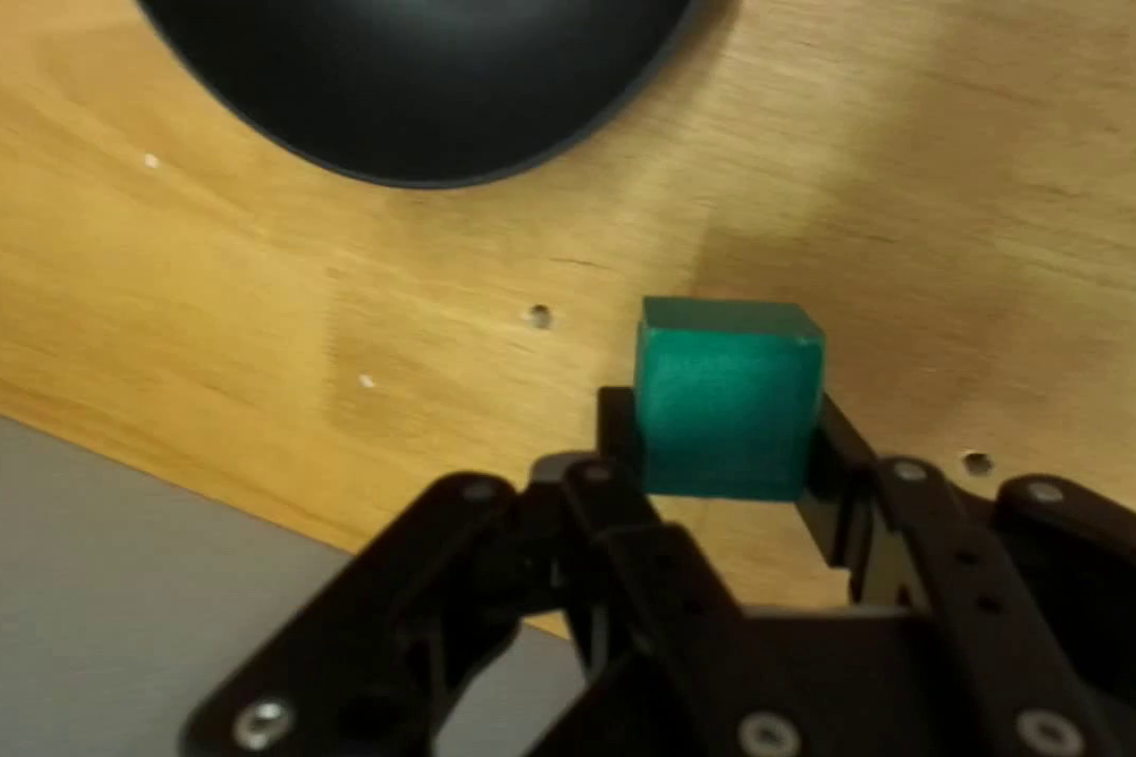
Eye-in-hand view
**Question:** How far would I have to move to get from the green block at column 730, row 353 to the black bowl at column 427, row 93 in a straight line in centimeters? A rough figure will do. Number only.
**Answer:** 15

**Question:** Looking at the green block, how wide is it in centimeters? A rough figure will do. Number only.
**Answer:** 3

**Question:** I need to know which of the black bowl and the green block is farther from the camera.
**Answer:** black bowl

